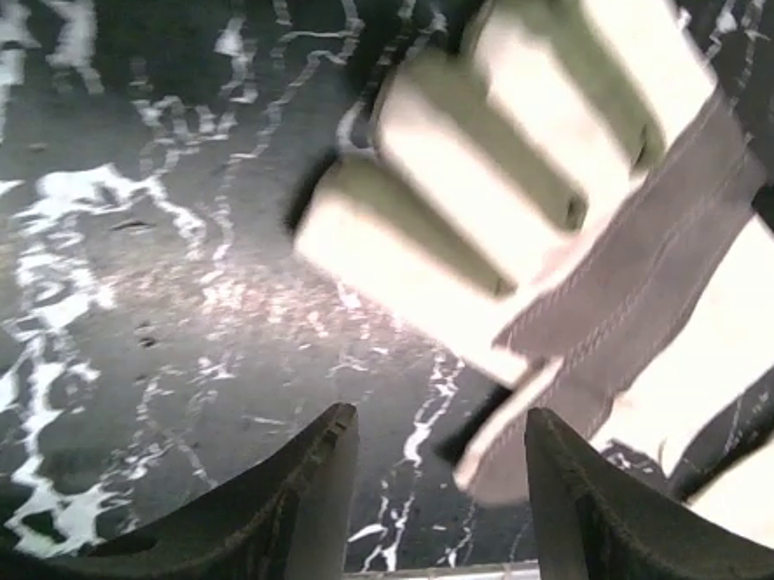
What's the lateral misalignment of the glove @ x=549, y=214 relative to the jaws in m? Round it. 0.04 m to the right, approximately.
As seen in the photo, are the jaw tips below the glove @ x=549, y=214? Yes.
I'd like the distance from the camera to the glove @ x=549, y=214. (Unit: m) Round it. That's 0.23 m.
